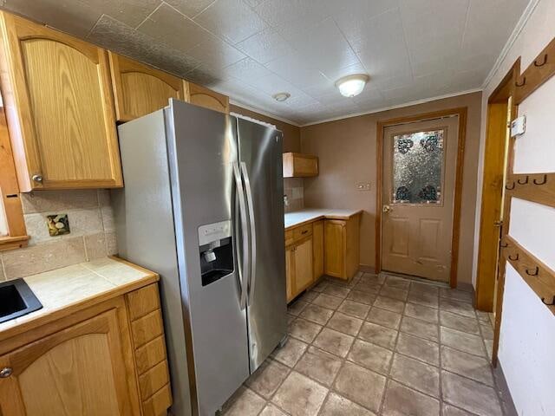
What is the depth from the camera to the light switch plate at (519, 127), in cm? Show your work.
Edges: (518, 116), (518, 136)
Physical size across the line of sight ≈ 10.7 cm
Size in pixels = 136 - 116 = 20 px
Focal length ≈ 230 px
Distance from the camera = focal length * physical size / size in pixels = 230 * 10.7 / 20 = 123.0 cm
